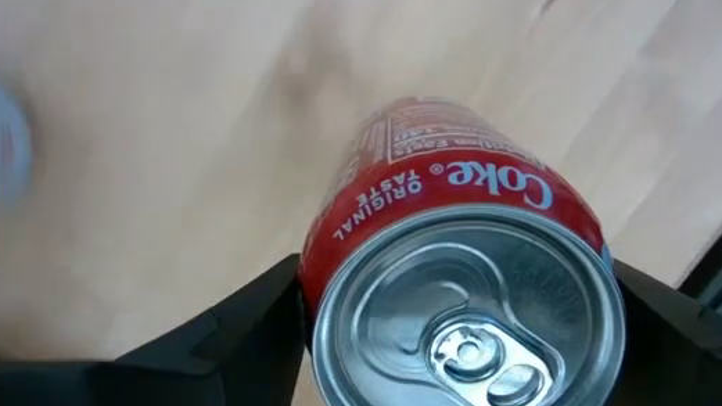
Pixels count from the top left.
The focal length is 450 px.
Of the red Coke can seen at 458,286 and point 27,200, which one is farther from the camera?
Point 27,200
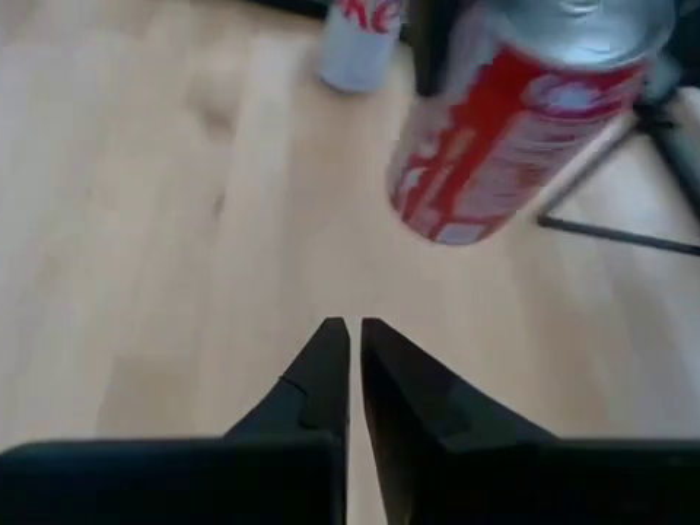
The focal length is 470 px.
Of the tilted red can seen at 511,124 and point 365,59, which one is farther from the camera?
Point 365,59
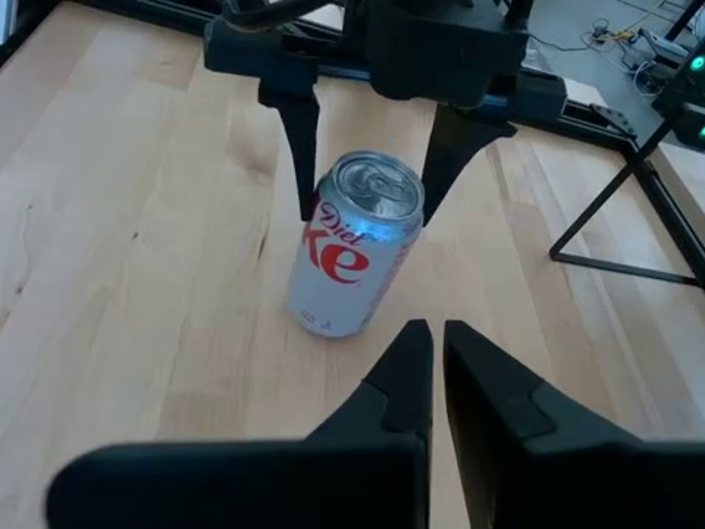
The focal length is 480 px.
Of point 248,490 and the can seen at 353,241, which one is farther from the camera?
The can seen at 353,241
